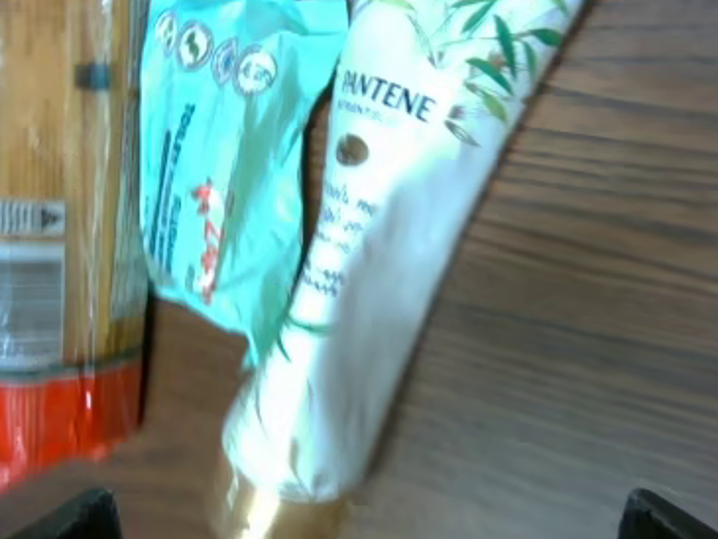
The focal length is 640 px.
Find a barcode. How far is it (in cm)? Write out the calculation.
Position in the image: (20, 266)
Edge pixels: (21, 244), (21, 368)
Size in the image = 368 - 244 = 124 px
Real size ~ 4.3 cm
Depth = focal length * real size / size in the image = 640 * 4.3 / 124 = 22.2 cm
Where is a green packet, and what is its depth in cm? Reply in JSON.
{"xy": [242, 44], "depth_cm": 17.9}
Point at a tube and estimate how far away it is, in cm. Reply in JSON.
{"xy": [465, 4], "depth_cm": 15.3}
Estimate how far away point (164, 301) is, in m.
0.258
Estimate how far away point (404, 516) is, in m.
0.232
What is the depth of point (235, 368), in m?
0.250
